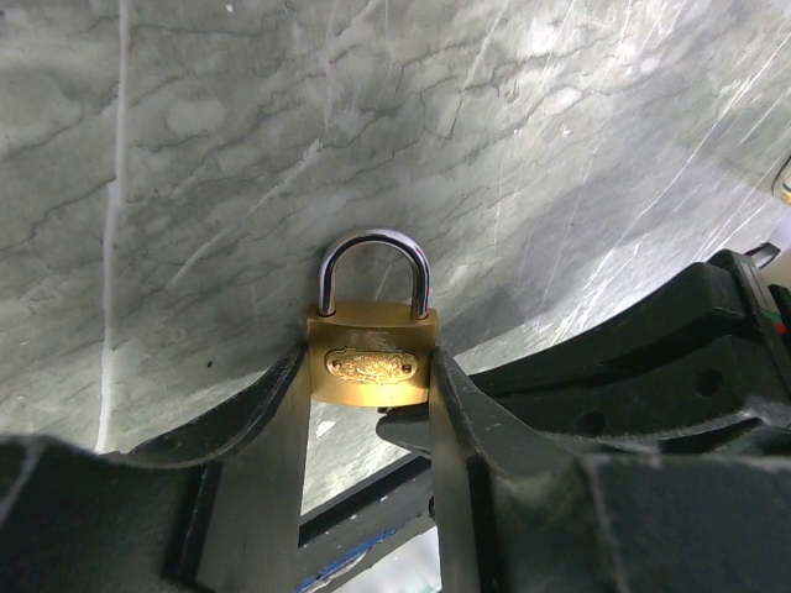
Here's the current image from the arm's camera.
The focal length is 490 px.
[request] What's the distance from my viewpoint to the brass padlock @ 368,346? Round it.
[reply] 5 inches
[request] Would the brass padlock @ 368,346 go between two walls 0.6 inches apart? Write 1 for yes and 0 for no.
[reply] 0
